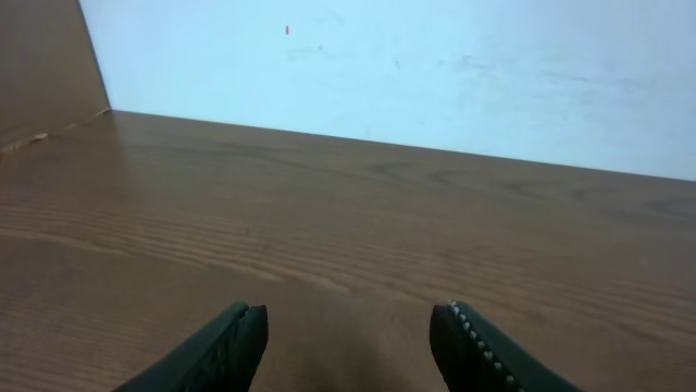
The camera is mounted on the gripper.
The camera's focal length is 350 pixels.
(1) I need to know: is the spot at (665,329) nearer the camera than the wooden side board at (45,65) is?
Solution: yes
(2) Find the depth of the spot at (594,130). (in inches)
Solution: approx. 21.9 inches
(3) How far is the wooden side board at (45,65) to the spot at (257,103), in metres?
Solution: approx. 0.327 metres
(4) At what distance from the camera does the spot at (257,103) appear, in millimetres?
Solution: approx. 627 millimetres
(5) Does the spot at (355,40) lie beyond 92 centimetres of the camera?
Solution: no
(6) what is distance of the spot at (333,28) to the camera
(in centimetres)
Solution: approx. 54.8 centimetres
